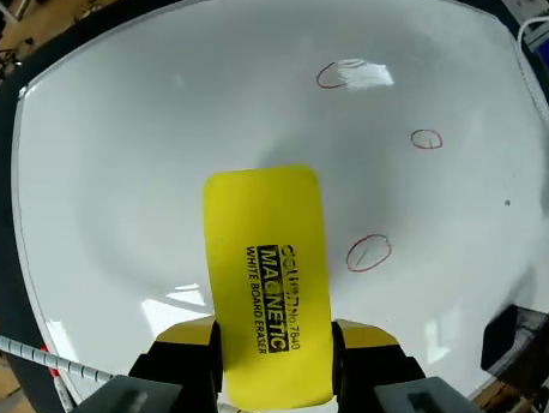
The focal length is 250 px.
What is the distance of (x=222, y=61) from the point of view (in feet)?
0.660

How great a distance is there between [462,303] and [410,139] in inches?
6.97

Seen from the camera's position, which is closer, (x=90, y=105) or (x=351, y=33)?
(x=90, y=105)

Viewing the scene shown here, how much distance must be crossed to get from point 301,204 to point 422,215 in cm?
16.0

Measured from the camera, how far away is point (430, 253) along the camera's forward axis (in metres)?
0.198

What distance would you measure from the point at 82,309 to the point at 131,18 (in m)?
0.320

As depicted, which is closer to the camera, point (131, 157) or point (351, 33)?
point (131, 157)

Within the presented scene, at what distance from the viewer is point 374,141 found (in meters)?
0.203

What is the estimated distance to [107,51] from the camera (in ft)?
0.643

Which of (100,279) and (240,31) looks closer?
(100,279)

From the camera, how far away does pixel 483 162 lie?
21.2 cm

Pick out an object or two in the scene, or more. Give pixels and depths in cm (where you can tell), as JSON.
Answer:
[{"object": "yellow eraser", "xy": [261, 267], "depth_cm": 9.4}, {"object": "black mesh basket", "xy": [517, 339]}]

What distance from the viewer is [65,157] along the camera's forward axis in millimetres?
184

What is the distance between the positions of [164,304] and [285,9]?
0.309m

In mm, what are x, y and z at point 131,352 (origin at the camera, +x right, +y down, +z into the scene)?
(-129, 129, 172)

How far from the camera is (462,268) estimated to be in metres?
0.199

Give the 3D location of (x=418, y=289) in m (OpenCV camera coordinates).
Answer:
(0.131, 0.075, 0.194)

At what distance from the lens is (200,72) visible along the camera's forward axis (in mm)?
199
